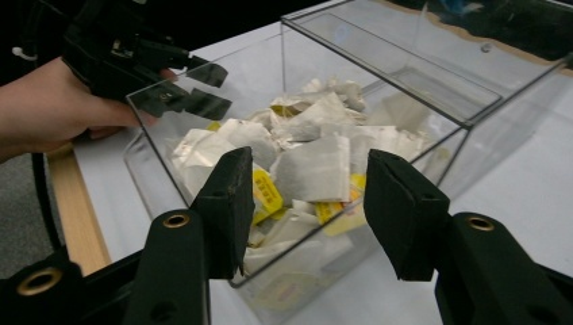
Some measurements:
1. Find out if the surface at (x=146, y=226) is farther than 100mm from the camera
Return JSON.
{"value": true}
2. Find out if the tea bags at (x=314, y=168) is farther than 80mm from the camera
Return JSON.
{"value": true}
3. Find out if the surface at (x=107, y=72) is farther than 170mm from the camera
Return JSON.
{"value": true}
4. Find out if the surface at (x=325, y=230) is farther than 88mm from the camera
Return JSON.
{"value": true}
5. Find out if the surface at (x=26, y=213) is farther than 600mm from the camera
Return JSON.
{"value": true}
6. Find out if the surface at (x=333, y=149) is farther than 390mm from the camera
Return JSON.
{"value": false}
